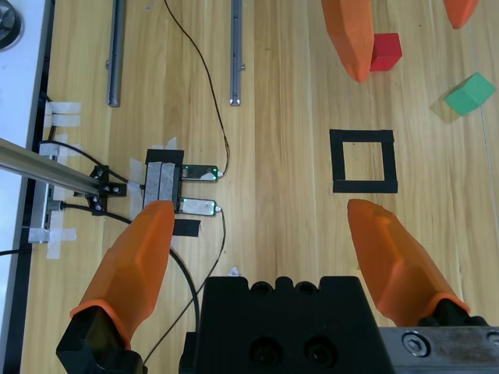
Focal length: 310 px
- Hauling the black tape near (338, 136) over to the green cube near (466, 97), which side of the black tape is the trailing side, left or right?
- left
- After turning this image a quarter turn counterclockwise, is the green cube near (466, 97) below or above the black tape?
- above
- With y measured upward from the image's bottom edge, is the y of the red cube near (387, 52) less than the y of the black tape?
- no
